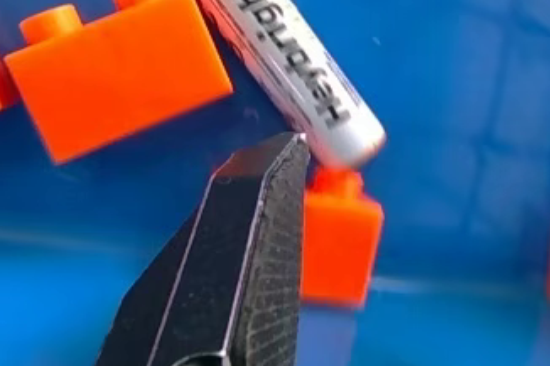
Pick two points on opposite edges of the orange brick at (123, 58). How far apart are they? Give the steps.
Actual size ≈ 3.2 cm
Edge pixels: (24, 99), (205, 25)
Size in the image = √((205 − 24)² + (99 − 25)²) = 196 px
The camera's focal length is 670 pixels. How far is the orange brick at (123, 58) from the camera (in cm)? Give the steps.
Depth = focal length × actual size ÷ size in the image = 670 × 3.2 ÷ 196 = 10.9 cm
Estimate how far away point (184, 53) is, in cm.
11.6
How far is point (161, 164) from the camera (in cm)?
12.9
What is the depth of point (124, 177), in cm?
12.7
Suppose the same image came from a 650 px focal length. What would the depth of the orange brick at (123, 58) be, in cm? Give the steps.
Depth = focal length × actual size ÷ size in the image = 650 × 3.2 ÷ 196 = 10.6 cm
